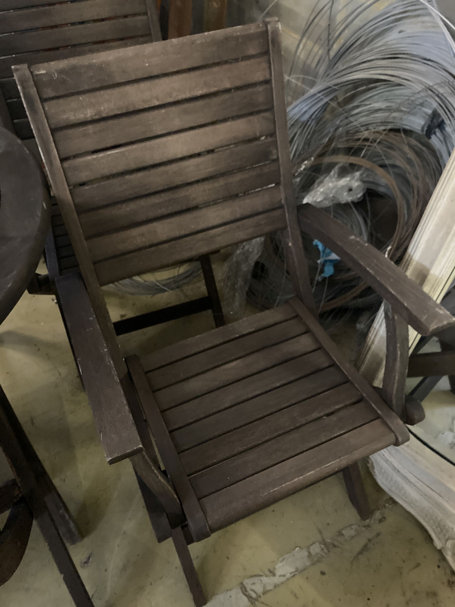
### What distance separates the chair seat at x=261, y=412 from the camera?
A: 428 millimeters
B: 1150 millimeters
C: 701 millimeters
B

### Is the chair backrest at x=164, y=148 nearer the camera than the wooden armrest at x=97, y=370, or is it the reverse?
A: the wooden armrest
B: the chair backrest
A

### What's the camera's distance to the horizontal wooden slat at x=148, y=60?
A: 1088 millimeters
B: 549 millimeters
A

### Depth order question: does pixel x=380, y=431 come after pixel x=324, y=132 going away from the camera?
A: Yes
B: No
B

